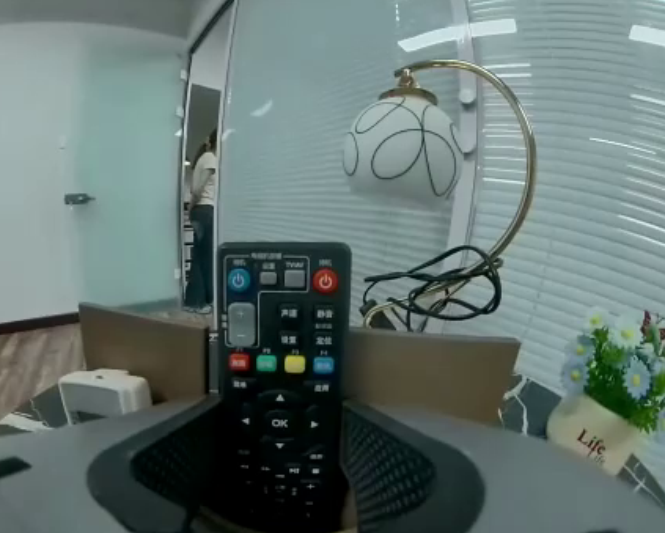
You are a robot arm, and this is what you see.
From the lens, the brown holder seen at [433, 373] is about 106 mm away.
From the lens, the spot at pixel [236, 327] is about 80 mm away.
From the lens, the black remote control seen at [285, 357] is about 82 mm away.
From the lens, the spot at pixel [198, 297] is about 1878 mm away.
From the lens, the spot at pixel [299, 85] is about 689 mm away.
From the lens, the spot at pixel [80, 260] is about 1185 mm away.
